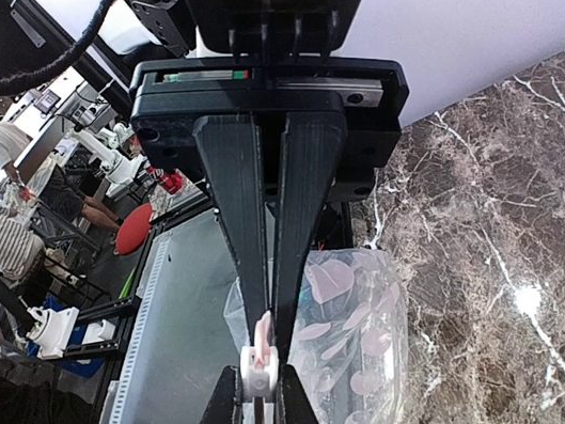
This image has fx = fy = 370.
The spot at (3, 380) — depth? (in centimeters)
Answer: Estimated at 76.2cm.
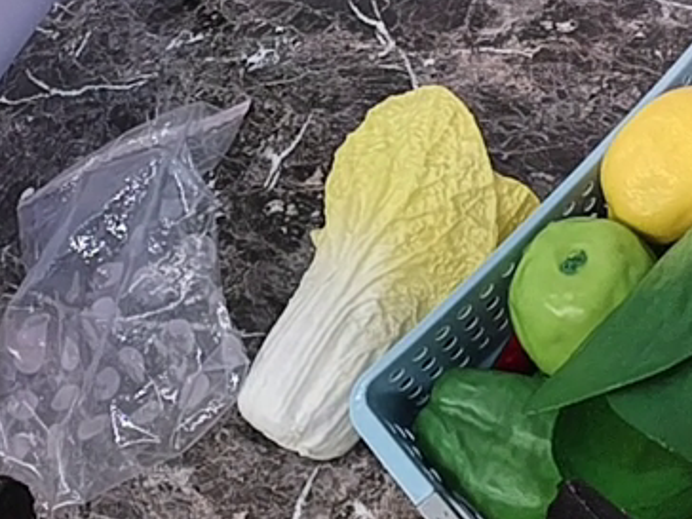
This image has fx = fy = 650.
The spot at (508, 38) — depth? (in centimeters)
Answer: Estimated at 46.2cm.
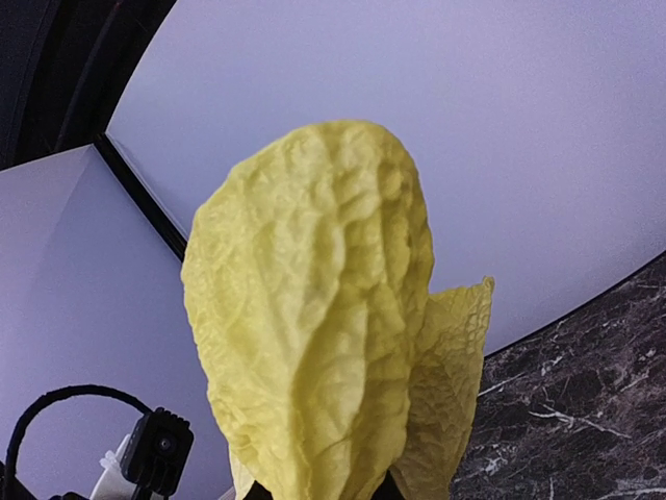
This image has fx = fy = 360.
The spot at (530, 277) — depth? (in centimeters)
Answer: Estimated at 54.4cm.
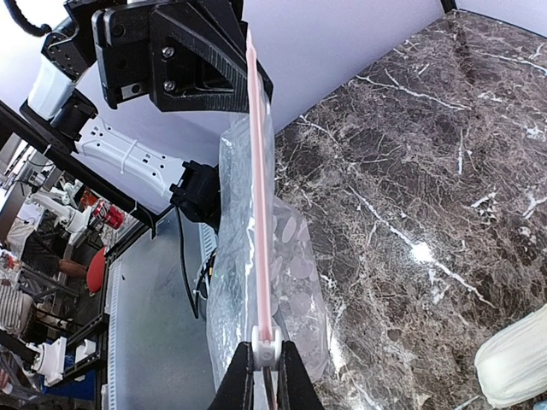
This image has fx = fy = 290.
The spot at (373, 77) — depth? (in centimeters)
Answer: Estimated at 56.0cm.
